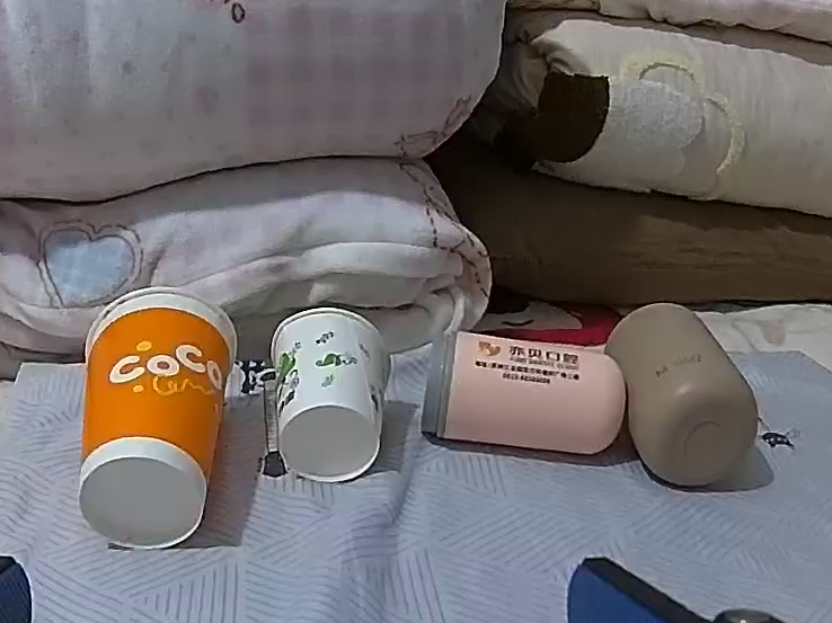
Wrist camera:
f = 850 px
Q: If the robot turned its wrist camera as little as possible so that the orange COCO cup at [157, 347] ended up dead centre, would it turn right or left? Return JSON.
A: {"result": "left"}
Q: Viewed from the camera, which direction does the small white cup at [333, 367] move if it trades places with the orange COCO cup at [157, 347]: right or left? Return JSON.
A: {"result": "left"}
